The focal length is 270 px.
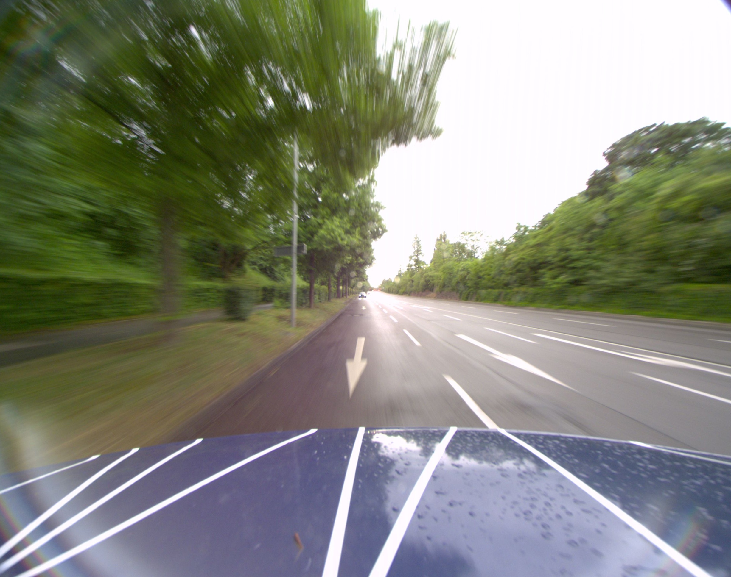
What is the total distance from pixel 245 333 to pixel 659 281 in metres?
18.0

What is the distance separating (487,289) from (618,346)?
22.8 metres

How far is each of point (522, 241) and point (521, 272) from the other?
125 inches

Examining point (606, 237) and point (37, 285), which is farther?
point (606, 237)

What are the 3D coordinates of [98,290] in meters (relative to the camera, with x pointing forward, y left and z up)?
(7.45, 7.44, -0.07)

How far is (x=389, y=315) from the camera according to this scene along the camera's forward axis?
1845cm

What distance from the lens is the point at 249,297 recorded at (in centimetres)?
840

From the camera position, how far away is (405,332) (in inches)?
423

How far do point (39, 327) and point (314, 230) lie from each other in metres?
11.2

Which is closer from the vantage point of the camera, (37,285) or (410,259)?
(37,285)

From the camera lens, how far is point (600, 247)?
1700 centimetres

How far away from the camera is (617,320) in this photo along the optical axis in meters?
13.5

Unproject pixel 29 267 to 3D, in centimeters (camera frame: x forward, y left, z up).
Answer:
(760, 954, 60)

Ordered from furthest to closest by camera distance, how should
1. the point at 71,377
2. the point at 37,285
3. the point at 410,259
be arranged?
the point at 410,259 > the point at 37,285 > the point at 71,377

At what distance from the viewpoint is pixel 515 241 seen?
26.8 m

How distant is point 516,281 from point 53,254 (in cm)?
2902

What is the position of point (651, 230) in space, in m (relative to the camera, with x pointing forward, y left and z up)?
(13.87, -14.40, 2.93)

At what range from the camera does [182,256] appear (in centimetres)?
1546

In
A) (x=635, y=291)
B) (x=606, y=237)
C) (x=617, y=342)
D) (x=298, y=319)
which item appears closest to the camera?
(x=617, y=342)

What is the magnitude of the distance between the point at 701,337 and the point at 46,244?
2077 centimetres

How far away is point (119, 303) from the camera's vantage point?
26.6 ft

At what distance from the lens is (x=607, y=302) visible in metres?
15.2

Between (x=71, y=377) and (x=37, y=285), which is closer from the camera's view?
(x=71, y=377)
